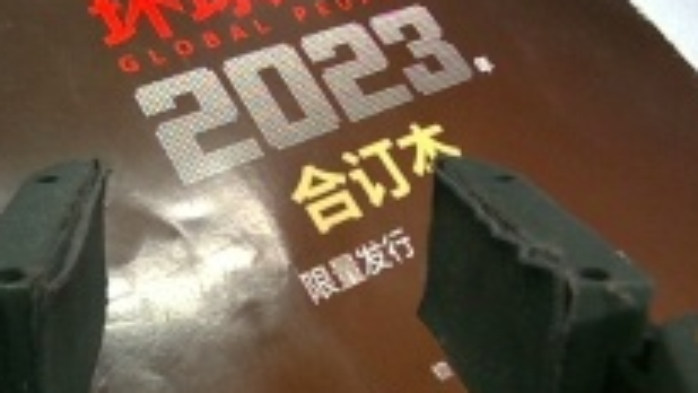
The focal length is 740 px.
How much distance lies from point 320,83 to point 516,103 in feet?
0.162

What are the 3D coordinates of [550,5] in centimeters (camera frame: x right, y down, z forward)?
(5.1, -5.0, 20.3)

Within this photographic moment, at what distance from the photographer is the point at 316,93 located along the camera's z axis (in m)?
0.156

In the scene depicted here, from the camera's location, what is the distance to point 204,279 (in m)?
0.126

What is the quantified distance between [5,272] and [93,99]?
7.2cm

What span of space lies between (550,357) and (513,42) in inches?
4.92

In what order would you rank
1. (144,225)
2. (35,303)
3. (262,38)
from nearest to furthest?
(35,303), (144,225), (262,38)

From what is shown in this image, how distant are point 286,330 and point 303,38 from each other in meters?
0.066

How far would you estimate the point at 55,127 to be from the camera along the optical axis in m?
0.127

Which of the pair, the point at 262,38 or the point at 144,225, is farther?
the point at 262,38

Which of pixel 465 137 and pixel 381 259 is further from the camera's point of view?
pixel 465 137

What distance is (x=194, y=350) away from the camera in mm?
120

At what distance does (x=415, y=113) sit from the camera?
0.539 feet

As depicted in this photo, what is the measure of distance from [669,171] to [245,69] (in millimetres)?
104

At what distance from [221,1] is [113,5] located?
2.4 centimetres

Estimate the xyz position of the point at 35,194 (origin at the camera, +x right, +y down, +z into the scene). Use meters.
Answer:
(-0.037, 0.000, 0.083)

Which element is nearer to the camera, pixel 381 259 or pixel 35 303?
pixel 35 303

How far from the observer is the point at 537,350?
0.080 meters

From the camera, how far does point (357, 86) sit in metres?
0.161

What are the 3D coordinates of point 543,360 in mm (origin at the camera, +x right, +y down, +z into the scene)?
(19, 16, 79)

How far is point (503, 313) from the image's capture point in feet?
0.279

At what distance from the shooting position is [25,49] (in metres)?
0.131

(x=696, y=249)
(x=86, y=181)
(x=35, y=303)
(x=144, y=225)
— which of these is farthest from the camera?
(x=696, y=249)
